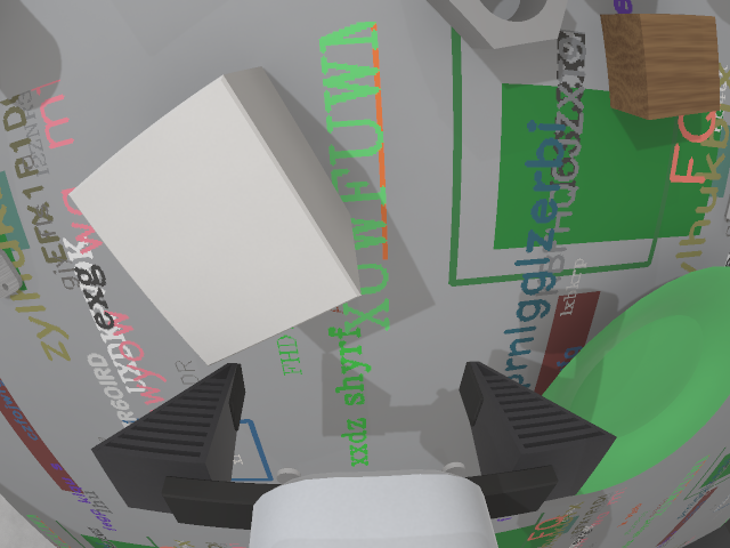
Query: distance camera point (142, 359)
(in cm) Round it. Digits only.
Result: 18
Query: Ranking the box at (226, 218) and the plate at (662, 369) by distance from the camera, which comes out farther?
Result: plate
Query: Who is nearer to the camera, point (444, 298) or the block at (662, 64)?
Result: block at (662, 64)
